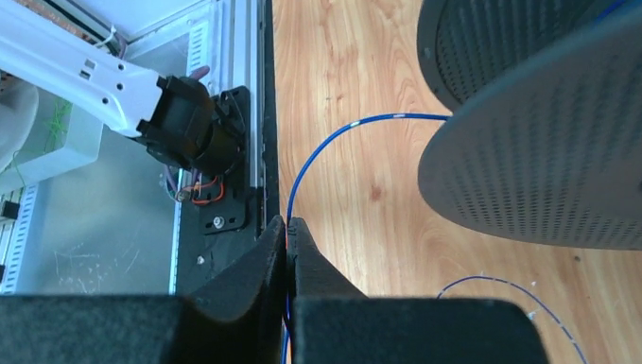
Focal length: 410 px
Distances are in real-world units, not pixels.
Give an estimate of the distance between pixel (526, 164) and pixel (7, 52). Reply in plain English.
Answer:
I'd say 0.368 m.
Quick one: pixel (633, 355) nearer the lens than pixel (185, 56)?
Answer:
Yep.
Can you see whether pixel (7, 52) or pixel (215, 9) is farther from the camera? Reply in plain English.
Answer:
Pixel (215, 9), it's more distant.
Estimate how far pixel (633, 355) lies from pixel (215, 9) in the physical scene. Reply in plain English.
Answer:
Around 0.664 m, point to point.
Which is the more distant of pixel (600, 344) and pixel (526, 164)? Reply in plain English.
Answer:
Pixel (600, 344) is further away.
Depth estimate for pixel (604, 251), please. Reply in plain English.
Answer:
Its depth is about 0.327 m.
